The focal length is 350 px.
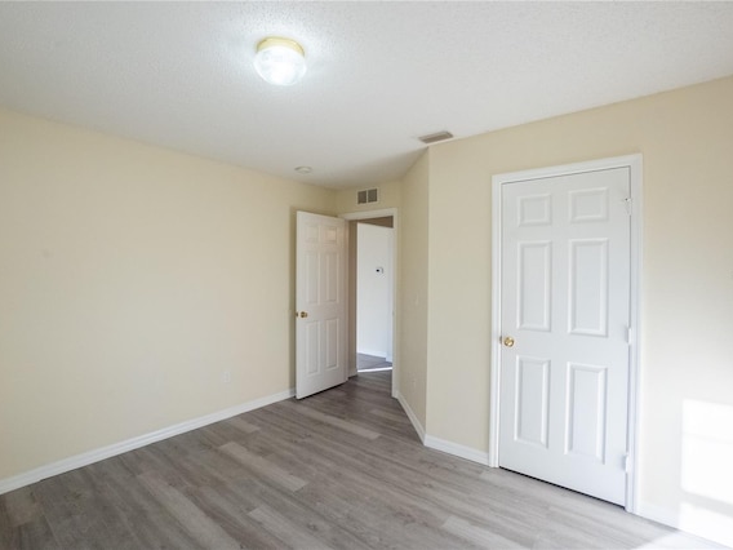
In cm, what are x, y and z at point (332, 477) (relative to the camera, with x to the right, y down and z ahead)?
(-24, 142, 244)

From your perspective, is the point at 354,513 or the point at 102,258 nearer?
the point at 354,513

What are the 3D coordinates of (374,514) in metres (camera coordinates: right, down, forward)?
(0.05, 1.42, 2.06)

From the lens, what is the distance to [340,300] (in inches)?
174

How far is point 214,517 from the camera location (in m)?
2.04

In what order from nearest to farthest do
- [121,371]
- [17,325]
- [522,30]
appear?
1. [522,30]
2. [17,325]
3. [121,371]

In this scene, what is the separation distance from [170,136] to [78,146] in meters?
0.63

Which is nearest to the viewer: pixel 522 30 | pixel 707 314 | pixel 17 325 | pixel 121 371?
pixel 522 30

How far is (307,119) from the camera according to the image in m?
2.38

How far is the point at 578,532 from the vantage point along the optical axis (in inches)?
75.6

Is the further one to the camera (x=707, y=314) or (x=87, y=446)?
(x=87, y=446)

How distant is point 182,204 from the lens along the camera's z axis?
3.12m

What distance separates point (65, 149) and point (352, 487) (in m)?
3.13

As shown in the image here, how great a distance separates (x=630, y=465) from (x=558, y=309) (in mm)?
991

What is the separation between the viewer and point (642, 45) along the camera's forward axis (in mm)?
1596

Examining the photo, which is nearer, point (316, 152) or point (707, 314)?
point (707, 314)

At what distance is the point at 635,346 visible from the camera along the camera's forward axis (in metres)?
2.07

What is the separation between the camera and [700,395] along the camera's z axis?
191cm

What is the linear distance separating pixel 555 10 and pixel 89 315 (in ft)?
11.1

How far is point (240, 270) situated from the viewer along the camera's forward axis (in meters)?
3.57

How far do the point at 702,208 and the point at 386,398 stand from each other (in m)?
3.18

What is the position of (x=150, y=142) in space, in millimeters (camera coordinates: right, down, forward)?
(-1794, -1099, 2864)

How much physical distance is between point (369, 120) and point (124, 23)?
1405 millimetres
